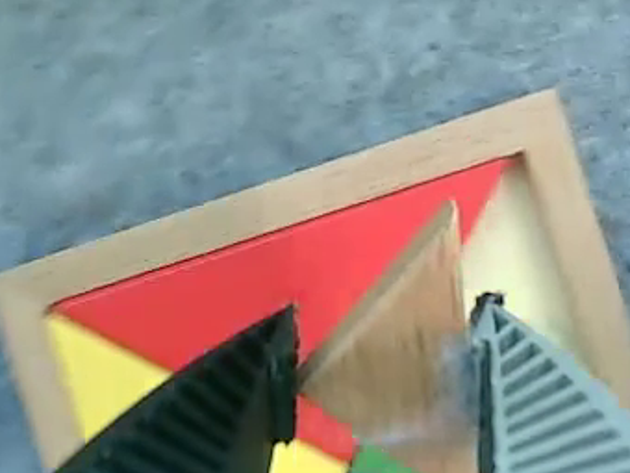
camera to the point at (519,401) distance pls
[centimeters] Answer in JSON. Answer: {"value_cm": 10.4}
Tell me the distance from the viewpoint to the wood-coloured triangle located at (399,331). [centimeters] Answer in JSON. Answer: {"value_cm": 12.3}
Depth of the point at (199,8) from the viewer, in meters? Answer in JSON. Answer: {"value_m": 0.175}
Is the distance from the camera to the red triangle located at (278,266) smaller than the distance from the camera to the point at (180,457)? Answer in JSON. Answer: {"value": false}
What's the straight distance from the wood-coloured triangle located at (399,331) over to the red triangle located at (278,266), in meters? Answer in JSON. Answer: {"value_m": 0.049}
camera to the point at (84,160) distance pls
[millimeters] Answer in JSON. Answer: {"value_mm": 178}
